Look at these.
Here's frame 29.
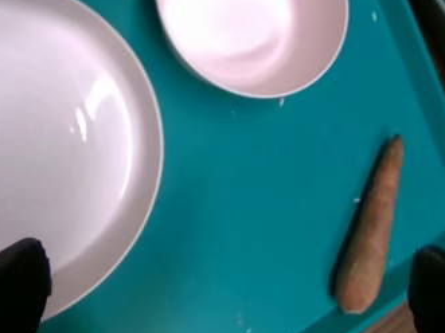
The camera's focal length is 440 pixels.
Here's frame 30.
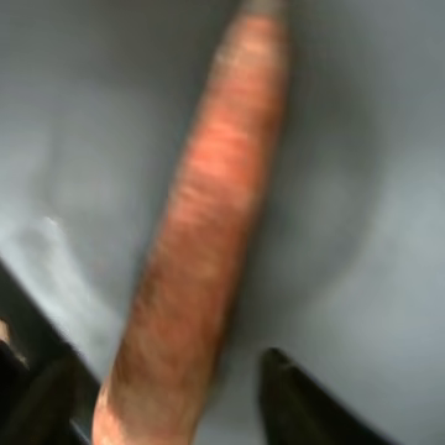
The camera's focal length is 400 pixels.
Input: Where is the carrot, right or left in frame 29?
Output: right
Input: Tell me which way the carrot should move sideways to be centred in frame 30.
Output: right
